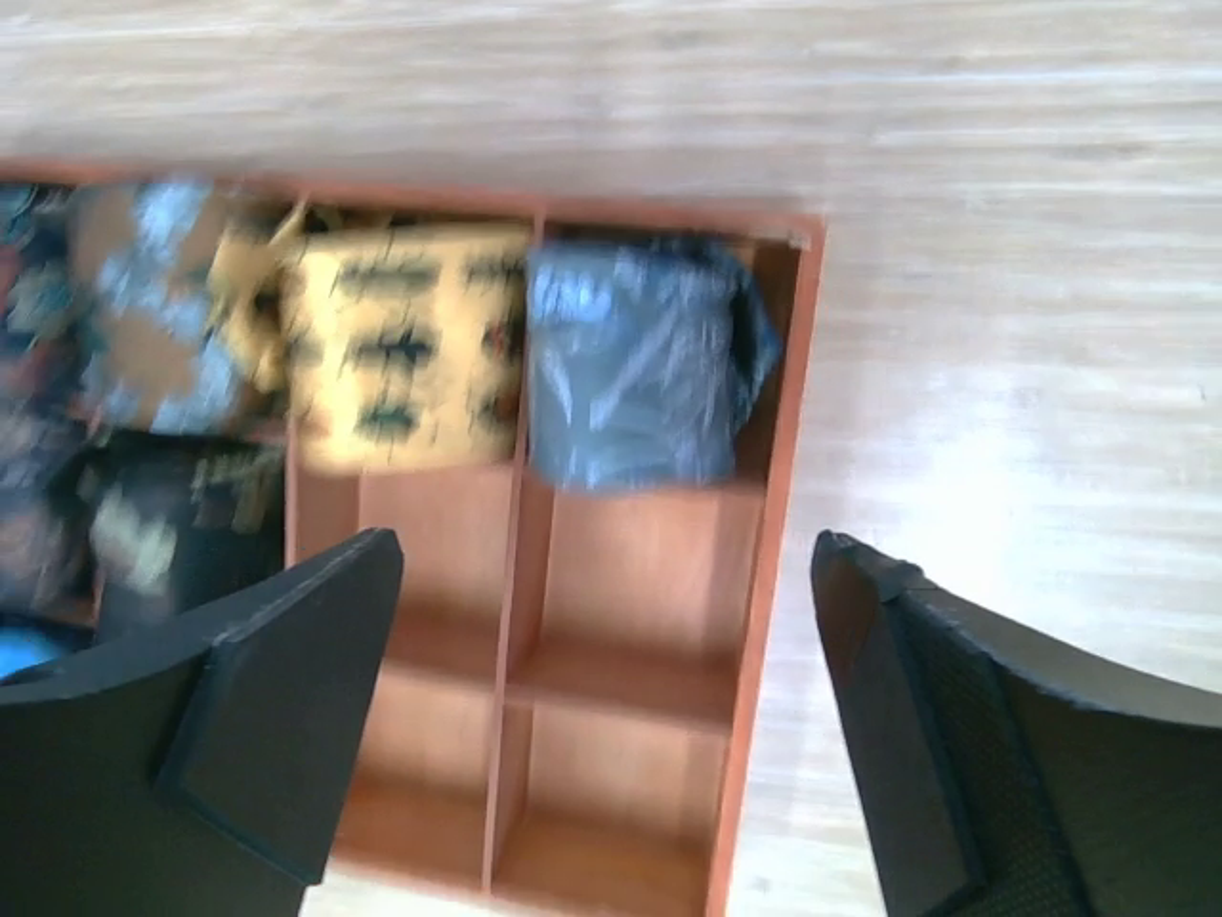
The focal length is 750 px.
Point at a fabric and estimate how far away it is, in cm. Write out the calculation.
Pixel: (401, 316)
Endpoints: (404, 229), (419, 466)
Apparent span = √((419 − 404)² + (466 − 229)²) = 237 px
Real span ≈ 6.8 cm
Depth = focal length × real span ÷ apparent span = 750 × 6.8 ÷ 237 = 21.5 cm
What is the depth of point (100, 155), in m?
0.30
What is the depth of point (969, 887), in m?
0.09
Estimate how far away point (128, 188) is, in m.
0.22
